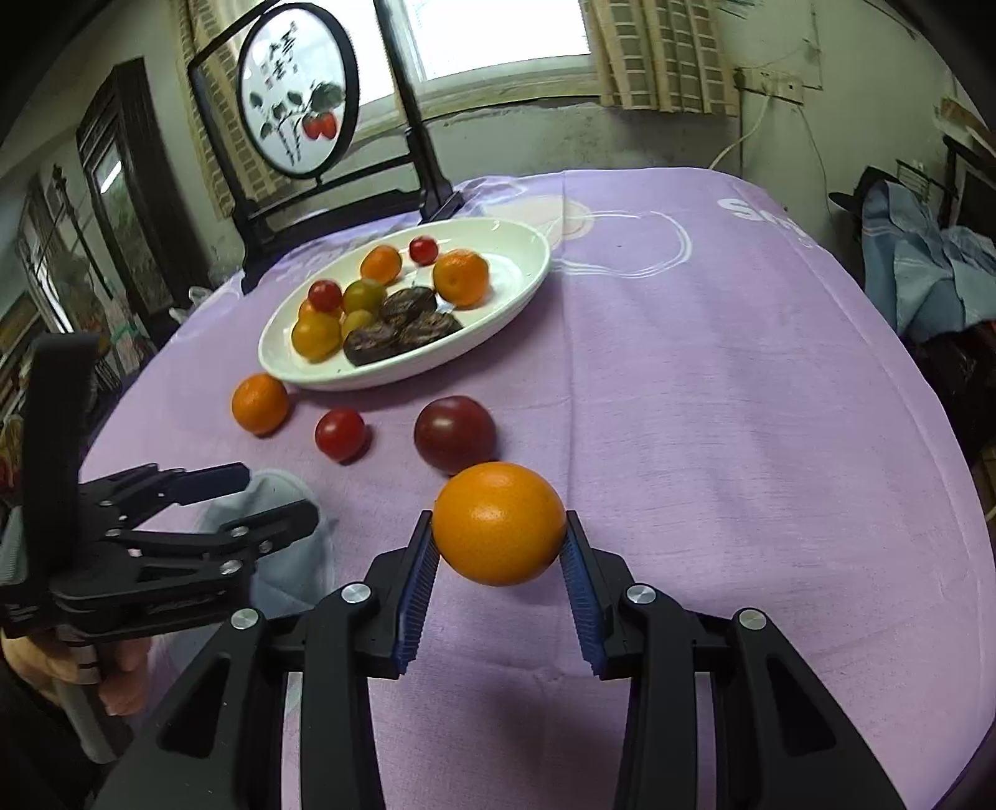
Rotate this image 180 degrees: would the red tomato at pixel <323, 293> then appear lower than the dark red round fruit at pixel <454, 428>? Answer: Yes
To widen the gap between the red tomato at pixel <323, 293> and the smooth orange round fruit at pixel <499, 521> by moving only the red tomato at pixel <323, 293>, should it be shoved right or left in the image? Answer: Left
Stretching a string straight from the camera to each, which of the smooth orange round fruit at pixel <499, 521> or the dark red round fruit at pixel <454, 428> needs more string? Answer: The dark red round fruit
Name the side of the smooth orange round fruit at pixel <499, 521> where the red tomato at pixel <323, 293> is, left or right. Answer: Left
